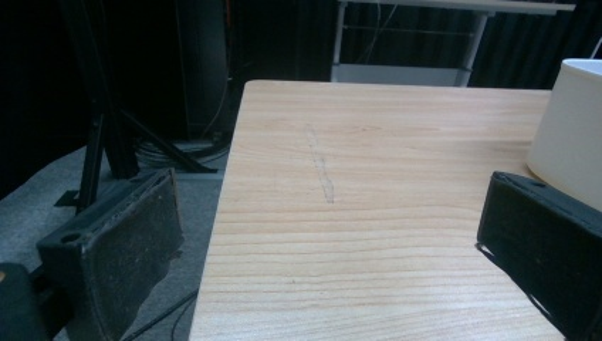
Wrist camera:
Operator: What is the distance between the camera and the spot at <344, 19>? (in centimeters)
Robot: That's 147.5 centimeters.
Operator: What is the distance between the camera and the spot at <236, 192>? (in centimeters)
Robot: That's 22.7 centimeters.
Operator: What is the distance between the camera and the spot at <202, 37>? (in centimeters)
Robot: That's 136.6 centimeters.
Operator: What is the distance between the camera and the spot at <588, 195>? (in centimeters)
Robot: That's 23.2 centimeters.
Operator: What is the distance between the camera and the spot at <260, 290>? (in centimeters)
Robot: That's 15.5 centimeters.
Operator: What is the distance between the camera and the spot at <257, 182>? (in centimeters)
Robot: That's 24.1 centimeters.
